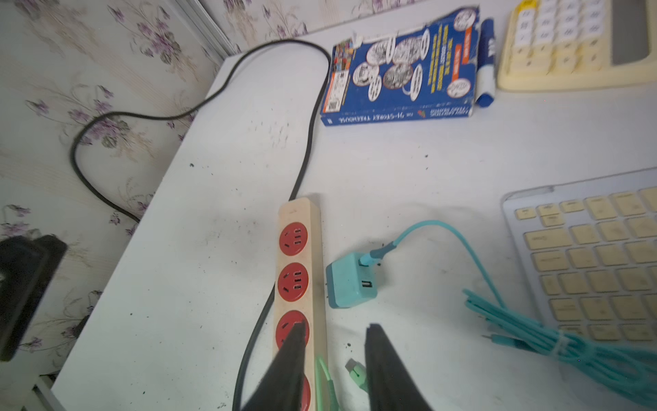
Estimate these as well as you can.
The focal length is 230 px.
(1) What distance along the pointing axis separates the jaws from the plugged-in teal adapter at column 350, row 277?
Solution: 10.4 centimeters more.
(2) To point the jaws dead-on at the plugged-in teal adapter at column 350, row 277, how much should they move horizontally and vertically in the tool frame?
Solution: To center the plugged-in teal adapter at column 350, row 277 on the tool axis, the gripper moves 1.7 centimeters to the right and 6.7 centimeters down.
